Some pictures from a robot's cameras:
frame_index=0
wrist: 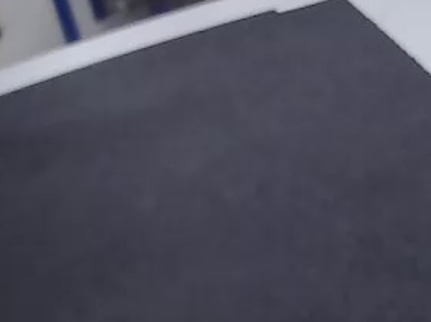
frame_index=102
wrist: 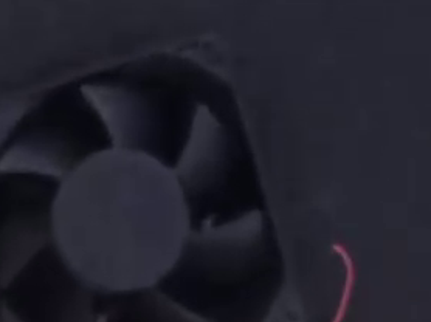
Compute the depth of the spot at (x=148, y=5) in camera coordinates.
Its depth is about 29.5 cm.
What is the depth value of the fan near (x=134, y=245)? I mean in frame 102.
Approximately 25.7 cm.
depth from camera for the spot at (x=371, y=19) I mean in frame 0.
Roughly 86.9 cm.
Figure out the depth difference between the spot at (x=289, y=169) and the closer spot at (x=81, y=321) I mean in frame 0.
The gap is 10.6 cm.
